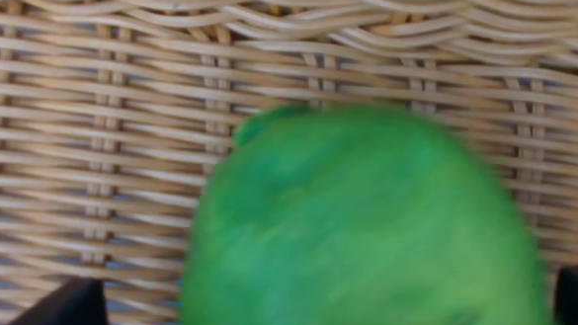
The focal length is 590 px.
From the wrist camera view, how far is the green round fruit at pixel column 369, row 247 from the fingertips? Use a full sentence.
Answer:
The green round fruit at pixel column 369, row 247 is located 3.1 centimeters from the end effector's fingertips.
